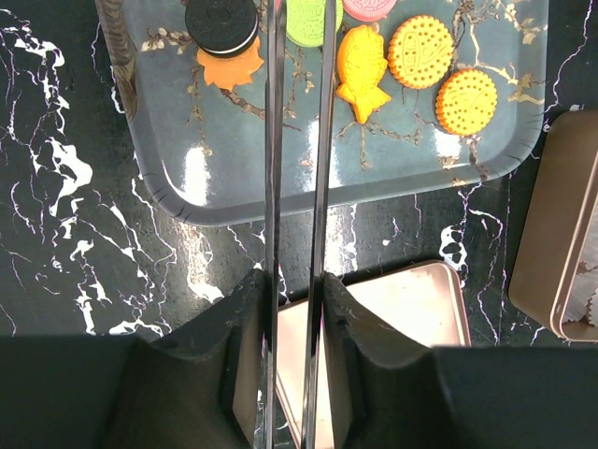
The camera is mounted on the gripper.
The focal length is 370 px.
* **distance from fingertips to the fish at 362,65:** 0.172 meters
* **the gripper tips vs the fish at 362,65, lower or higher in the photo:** lower
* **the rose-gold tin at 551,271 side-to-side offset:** 0.204 meters to the right
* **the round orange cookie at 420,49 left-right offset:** 0.086 meters to the right
